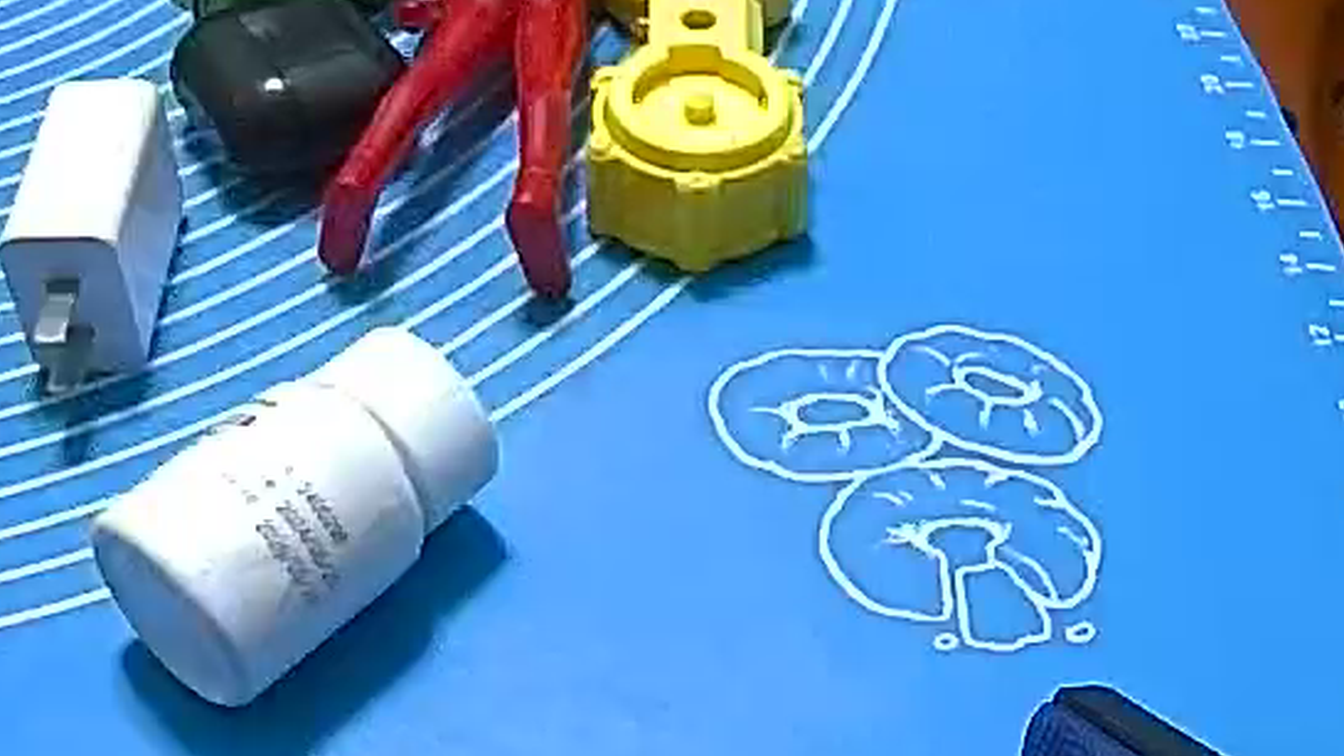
the bottle at pixel column 299, row 513 depth (from camera) (cm) = 27.7
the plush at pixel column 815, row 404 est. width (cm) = plush not found
